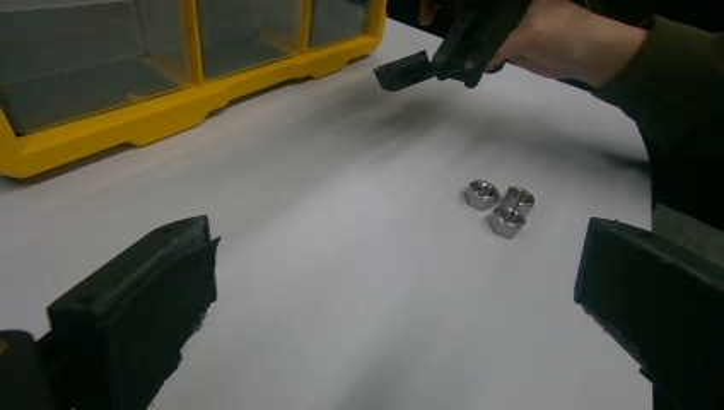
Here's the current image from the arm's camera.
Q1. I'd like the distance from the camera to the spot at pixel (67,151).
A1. From the lens, the spot at pixel (67,151) is about 21.7 cm away.

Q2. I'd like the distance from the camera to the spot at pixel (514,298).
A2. From the lens, the spot at pixel (514,298) is about 22.2 cm away.

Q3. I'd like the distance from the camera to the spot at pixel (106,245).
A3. From the lens, the spot at pixel (106,245) is about 19.6 cm away.

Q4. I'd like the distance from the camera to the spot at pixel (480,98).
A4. From the lens, the spot at pixel (480,98) is about 43.0 cm away.

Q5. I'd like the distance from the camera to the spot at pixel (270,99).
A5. From the lens, the spot at pixel (270,99) is about 33.9 cm away.

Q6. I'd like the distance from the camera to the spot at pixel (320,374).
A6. From the lens, the spot at pixel (320,374) is about 16.8 cm away.

